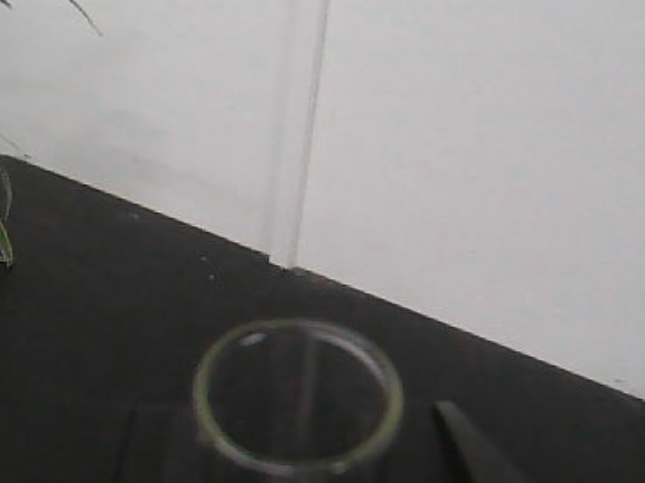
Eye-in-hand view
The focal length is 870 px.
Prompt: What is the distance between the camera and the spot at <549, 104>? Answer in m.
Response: 0.773 m

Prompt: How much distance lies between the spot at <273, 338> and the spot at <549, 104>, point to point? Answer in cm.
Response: 71.1 cm

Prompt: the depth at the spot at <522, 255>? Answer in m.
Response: 0.833 m

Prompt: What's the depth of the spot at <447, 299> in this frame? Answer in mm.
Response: 890 mm

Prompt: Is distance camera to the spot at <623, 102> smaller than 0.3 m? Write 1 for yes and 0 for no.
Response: 0

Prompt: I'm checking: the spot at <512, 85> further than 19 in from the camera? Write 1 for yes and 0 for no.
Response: 1

